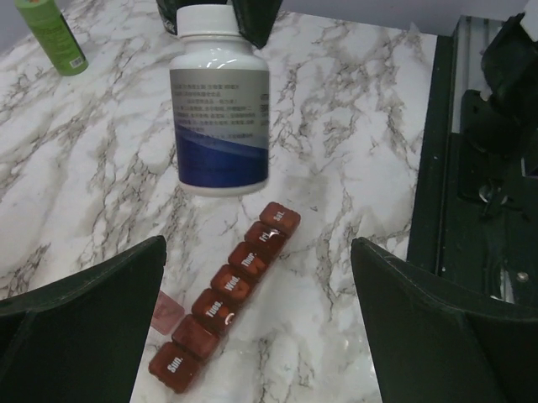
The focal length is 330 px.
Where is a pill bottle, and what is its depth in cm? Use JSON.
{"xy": [220, 117], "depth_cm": 15.1}
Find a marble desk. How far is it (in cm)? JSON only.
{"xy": [353, 151], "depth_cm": 42.9}
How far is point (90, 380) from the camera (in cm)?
8.9
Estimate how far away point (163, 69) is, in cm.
53.3
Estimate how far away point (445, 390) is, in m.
0.073
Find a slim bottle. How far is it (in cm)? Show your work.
Position in the image: (53, 34)
Endpoints: (38, 41), (67, 24)
Apparent size = √((67 − 38)² + (41 − 24)²) = 34 px
Real size ≈ 4.9 cm
Distance = focal length × real size ÷ apparent size = 330 × 4.9 ÷ 34 = 47.6 cm
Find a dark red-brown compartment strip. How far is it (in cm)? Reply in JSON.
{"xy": [228, 294], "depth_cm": 30.7}
